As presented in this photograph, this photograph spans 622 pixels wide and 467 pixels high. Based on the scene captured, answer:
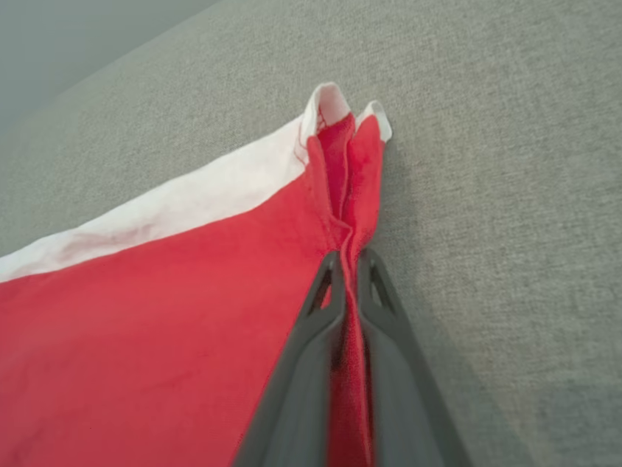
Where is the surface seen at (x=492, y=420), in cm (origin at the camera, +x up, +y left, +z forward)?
(-5.3, -5.2, 9.9)

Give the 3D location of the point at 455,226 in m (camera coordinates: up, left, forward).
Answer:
(0.003, -0.050, 0.122)

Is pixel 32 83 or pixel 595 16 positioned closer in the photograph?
pixel 595 16

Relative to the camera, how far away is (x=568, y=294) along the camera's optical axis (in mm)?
100

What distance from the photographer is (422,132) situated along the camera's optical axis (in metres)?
0.142

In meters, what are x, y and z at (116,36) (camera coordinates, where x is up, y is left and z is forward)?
(0.334, 0.328, 0.627)

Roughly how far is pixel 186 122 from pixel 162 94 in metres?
0.049

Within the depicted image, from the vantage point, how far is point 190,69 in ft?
0.830

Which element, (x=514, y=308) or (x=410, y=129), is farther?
(x=410, y=129)

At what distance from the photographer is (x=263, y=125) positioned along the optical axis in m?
0.188

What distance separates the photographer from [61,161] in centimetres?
28.9

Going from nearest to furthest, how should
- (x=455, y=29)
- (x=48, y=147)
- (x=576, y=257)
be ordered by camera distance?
(x=576, y=257)
(x=455, y=29)
(x=48, y=147)

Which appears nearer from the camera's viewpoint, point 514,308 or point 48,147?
point 514,308

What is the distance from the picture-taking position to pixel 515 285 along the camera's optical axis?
0.108 metres

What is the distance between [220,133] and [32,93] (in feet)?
2.537

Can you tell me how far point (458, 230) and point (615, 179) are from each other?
49mm

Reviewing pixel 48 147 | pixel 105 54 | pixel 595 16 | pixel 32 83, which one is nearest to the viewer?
pixel 595 16

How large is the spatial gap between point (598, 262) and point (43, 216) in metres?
0.321

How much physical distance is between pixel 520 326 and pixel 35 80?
0.906m

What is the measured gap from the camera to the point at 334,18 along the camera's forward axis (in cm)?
19.9

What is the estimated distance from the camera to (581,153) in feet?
0.366

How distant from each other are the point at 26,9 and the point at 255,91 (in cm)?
63.2

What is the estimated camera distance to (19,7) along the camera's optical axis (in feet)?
1.899
